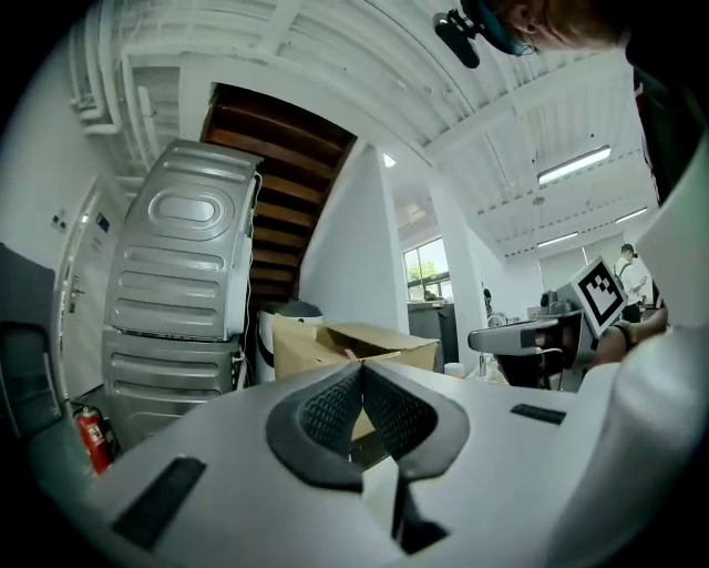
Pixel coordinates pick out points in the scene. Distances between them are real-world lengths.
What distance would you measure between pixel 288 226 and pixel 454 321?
1.995 meters

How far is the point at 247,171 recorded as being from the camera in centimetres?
59.5

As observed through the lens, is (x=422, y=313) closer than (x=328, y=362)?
No

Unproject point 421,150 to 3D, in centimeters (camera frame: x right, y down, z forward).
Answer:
(63.8, -128.5, 131.5)

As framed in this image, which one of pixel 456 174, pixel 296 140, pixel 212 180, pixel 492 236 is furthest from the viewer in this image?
pixel 492 236

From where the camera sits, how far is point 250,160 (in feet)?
1.977

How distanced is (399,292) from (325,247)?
1085 millimetres

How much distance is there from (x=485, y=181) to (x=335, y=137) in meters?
2.081

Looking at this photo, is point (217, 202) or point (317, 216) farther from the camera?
point (317, 216)

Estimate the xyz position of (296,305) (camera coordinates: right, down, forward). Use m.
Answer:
(-0.480, 0.188, 1.299)

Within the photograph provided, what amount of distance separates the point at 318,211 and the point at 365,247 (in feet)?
2.569

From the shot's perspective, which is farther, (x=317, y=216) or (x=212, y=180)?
(x=317, y=216)

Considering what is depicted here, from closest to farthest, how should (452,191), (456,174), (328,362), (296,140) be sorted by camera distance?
1. (328,362)
2. (296,140)
3. (452,191)
4. (456,174)

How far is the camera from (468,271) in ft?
4.428

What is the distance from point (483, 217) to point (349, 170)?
2635 mm

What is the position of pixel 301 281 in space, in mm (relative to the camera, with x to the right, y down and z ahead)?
(-747, -16, 2250)

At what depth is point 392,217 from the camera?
3.583 ft

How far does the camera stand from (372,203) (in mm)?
1185

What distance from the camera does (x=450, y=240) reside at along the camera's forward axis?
4.922 feet

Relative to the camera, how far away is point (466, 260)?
136.1cm

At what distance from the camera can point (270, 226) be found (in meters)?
1.610

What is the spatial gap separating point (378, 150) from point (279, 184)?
36.43 inches

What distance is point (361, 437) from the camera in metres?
0.406
